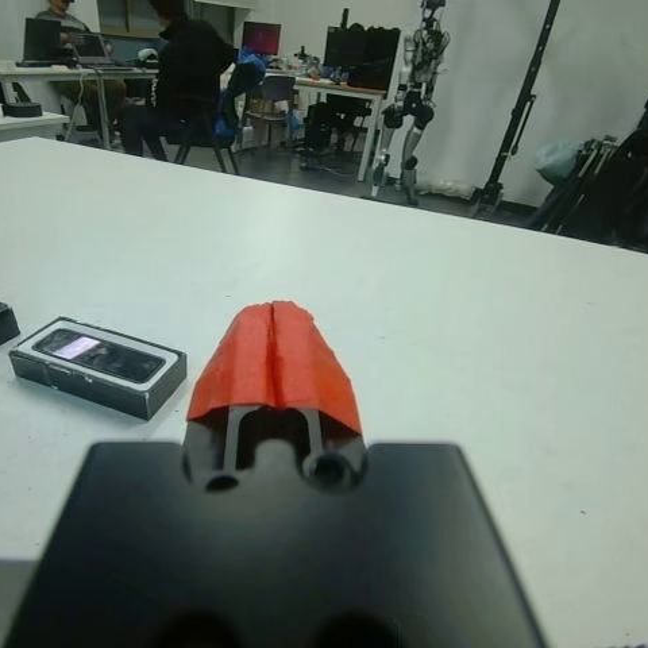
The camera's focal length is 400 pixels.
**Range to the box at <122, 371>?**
25.3 cm

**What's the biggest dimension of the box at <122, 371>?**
10.5 cm

